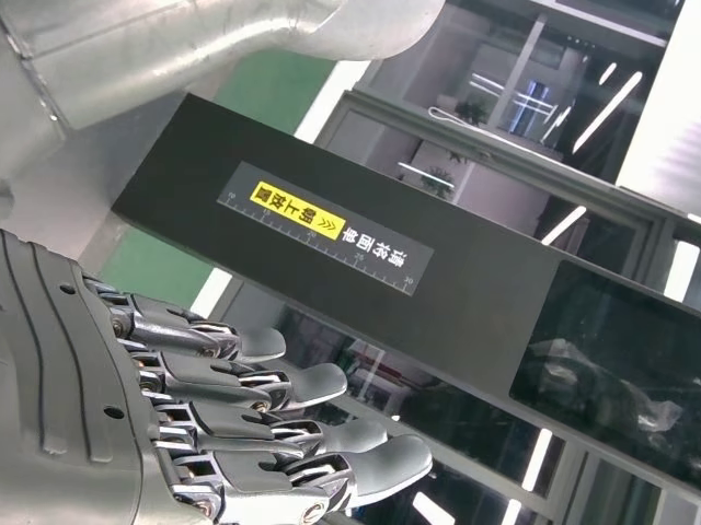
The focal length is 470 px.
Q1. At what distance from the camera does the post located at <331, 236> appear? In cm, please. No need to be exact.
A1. Roughly 43 cm.

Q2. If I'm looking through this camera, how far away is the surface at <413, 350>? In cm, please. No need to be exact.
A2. Roughly 40 cm.

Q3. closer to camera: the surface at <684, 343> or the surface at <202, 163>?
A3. The surface at <684, 343>.

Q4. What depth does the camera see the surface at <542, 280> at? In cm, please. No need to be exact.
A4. Roughly 41 cm.

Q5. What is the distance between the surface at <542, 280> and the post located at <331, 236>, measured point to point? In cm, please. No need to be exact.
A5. Roughly 19 cm.

